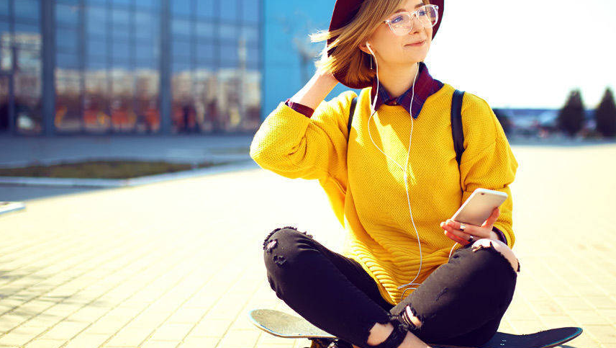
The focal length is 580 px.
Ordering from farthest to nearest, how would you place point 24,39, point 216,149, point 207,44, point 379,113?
1. point 207,44
2. point 24,39
3. point 216,149
4. point 379,113

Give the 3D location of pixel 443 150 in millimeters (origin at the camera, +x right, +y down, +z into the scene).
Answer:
(569, -97, 2401)

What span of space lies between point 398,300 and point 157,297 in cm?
192

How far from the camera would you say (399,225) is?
2481mm

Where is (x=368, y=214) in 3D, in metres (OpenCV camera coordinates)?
(0.27, 0.18, 2.56)

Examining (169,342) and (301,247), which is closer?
(301,247)

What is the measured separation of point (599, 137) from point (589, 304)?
33942 millimetres

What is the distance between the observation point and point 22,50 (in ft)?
81.4

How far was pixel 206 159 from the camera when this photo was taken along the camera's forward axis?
596 inches

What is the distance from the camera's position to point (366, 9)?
2463mm

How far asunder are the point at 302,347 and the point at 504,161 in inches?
52.8

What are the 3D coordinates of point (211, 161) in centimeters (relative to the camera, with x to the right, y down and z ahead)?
(-243, -33, 1469)

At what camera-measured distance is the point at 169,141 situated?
84.4 feet

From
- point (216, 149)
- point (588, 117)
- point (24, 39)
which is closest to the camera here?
point (216, 149)

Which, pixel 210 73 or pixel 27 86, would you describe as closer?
pixel 27 86

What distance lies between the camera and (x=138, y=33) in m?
28.1

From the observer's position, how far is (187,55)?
29570mm

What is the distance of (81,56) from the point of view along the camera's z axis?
86.5ft

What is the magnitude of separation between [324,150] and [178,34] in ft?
92.3

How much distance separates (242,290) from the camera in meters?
3.97

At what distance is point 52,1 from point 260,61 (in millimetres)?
10458

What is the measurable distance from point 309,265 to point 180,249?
10.7ft

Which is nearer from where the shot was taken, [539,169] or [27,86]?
[539,169]
